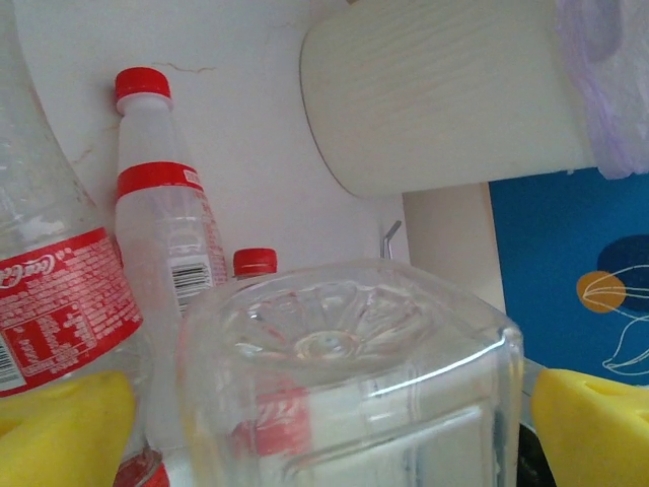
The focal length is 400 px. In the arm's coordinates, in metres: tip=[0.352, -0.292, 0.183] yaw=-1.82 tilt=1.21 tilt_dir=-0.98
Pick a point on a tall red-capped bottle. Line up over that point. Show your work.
Tall red-capped bottle: at (162, 223)
Going straight down, the gripper lands at: (4, 387)
Offset right in the picture ≈ 0.033 m
Offset up in the picture ≈ 0.077 m
Picture right, in the arm's axes = (cos(yaw), sin(yaw)) = (cos(-1.82), sin(-1.82)) = (-0.247, -0.969)
Picture up, in the arm's axes = (-sin(yaw), cos(yaw)) = (0.969, -0.247)
Move = offset right × picture right + offset up × picture up = 0.033 × (-0.247, -0.969) + 0.077 × (0.969, -0.247) = (0.066, -0.051) m
Goal = tip + move = (0.352, -0.292) + (0.066, -0.051) = (0.418, -0.343) m
Distance to move = √(0.066² + (-0.051)²) = 0.083 m
Lined up before moving (within 0.02 m)? 0.083 ≥ 0.02, so no
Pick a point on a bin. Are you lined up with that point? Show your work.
Bin: at (446, 91)
Going straight down, the gripper lands at: (4, 387)
Offset right in the picture ≈ 0.218 m
Offset up in the picture ≈ 0.239 m
Picture right, in the arm's axes = (cos(yaw), sin(yaw)) = (cos(-1.82), sin(-1.82)) = (-0.247, -0.969)
Picture up, in the arm's axes = (-sin(yaw), cos(yaw)) = (0.969, -0.247)
Move = offset right × picture right + offset up × picture up = 0.218 × (-0.247, -0.969) + 0.239 × (0.969, -0.247) = (0.178, -0.270) m
Goal = tip + move = (0.352, -0.292) + (0.178, -0.270) = (0.530, -0.562) m
Distance to move = √(0.178² + (-0.270)²) = 0.323 m
Lined up (within 0.02 m)? 0.323 ≥ 0.02, so no
